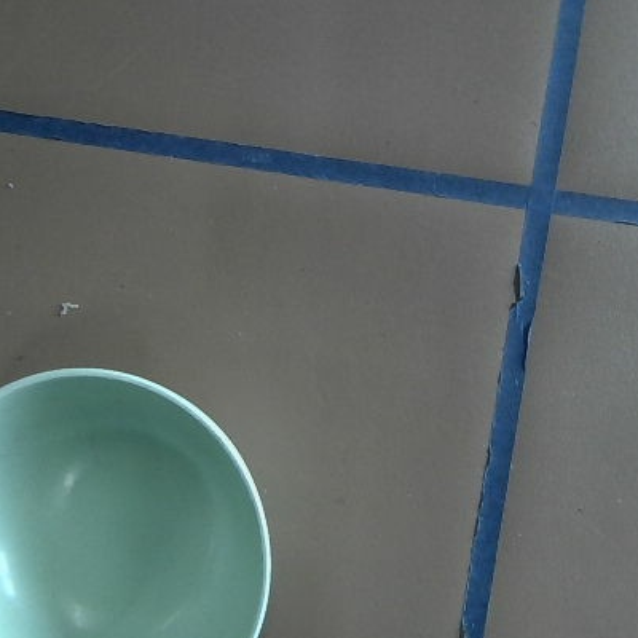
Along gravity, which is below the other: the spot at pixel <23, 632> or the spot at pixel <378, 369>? the spot at pixel <378, 369>
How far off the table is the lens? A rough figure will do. about 31 cm
